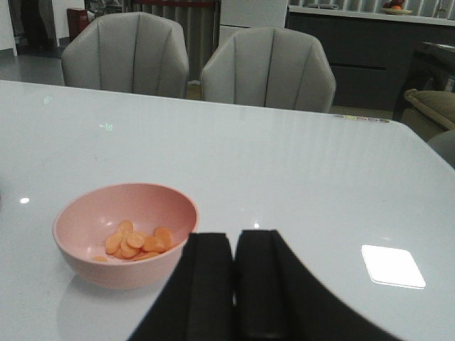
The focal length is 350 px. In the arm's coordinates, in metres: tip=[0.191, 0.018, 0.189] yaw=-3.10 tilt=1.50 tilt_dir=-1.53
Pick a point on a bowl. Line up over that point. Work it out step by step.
Bowl: at (86, 227)
Spot straight below the gripper: (234, 258)
Error right in the image ≈ -0.144 m
Error up in the image ≈ 0.203 m
Image right, in the arm's axes = (cos(yaw), sin(yaw)) = (cos(-3.10), sin(-3.10)) = (-0.999, -0.042)
Image up, in the arm's axes = (-sin(yaw), cos(yaw)) = (0.042, -0.999)
Move = error right × image right + error up × image up = -0.144 × (-0.999, -0.042) + 0.203 × (0.042, -0.999) = (0.152, -0.197) m
Target = tip + move = (0.191, 0.018) + (0.152, -0.197) = (0.343, -0.179) m
Length of the move = √(0.152² + (-0.197)²) = 0.249 m
Lined up to begin with (within 0.02 m)? 0.249 ≥ 0.02, so no
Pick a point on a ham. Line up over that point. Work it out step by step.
Ham: at (136, 242)
Spot straight below the gripper: (234, 258)
Error right in the image ≈ -0.094 m
Error up in the image ≈ 0.201 m
Image right, in the arm's axes = (cos(yaw), sin(yaw)) = (cos(-3.10), sin(-3.10)) = (-0.999, -0.042)
Image up, in the arm's axes = (-sin(yaw), cos(yaw)) = (0.042, -0.999)
Move = error right × image right + error up × image up = -0.094 × (-0.999, -0.042) + 0.201 × (0.042, -0.999) = (0.102, -0.197) m
Target = tip + move = (0.191, 0.018) + (0.102, -0.197) = (0.293, -0.179) m
Length of the move = √(0.102² + (-0.197)²) = 0.222 m
Lined up to begin with (within 0.02 m)? 0.222 ≥ 0.02, so no
